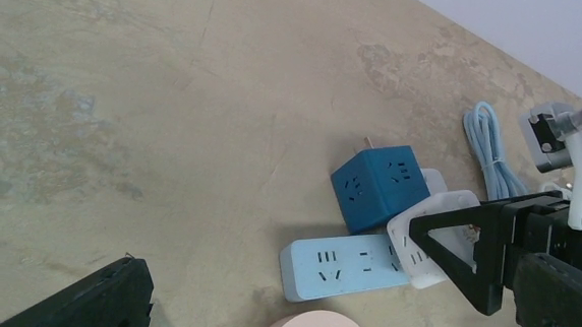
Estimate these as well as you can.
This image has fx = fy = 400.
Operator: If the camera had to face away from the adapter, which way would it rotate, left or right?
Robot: left
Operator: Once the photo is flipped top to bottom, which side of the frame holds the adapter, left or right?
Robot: right
